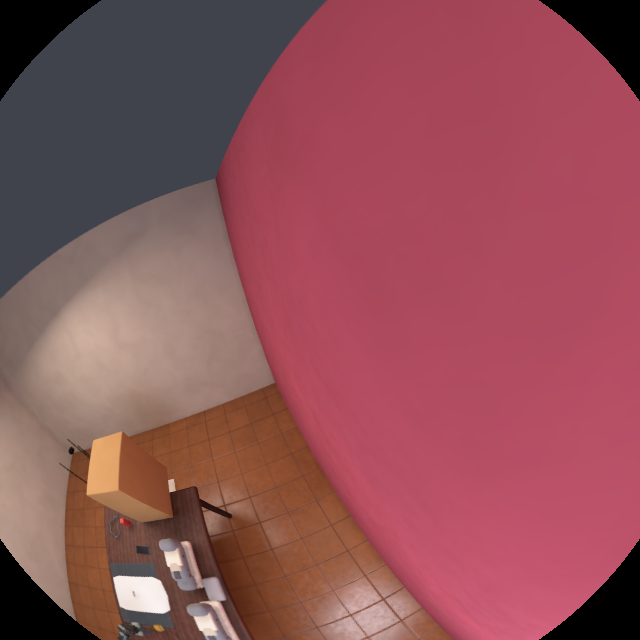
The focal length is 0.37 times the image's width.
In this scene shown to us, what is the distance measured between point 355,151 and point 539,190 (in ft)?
0.542

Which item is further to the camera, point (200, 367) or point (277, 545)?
point (200, 367)

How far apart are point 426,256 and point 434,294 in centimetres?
3.1

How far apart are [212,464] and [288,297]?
2.535 meters

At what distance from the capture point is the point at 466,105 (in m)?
0.074

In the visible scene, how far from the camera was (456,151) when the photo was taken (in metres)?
0.099

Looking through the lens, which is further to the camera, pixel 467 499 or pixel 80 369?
pixel 80 369

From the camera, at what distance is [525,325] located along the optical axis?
0.102 meters

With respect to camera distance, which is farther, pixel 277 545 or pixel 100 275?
pixel 100 275

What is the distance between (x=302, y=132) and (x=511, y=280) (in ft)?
0.971

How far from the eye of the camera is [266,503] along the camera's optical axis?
1.740 metres

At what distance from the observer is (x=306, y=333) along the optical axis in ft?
1.880

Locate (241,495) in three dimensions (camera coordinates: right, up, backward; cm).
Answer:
(-79.6, -177.9, -180.8)

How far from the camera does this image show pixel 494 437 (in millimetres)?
141

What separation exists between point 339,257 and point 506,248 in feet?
0.689

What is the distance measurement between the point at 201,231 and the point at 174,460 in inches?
104.14

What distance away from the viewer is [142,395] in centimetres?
223.4

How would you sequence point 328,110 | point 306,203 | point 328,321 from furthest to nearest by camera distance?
point 328,321 → point 306,203 → point 328,110

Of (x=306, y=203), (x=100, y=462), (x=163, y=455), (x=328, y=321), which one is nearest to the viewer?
(x=306, y=203)

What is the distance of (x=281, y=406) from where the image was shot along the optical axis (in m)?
2.773

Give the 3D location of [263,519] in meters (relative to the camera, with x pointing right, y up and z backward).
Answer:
(-0.533, -1.883, -1.594)

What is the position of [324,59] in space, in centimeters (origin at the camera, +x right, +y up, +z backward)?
(0.5, 27.4, -13.4)

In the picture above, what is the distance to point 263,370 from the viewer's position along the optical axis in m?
2.938
